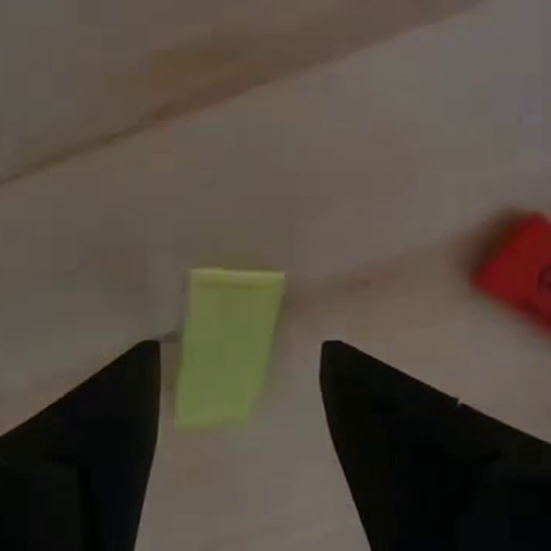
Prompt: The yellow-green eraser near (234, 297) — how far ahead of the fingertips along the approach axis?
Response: 13 mm

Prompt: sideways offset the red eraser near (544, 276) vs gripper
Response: right: 75 mm

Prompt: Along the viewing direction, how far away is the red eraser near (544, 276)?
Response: 122 mm

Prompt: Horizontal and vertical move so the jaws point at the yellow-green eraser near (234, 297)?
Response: left: 2 mm / up: 11 mm

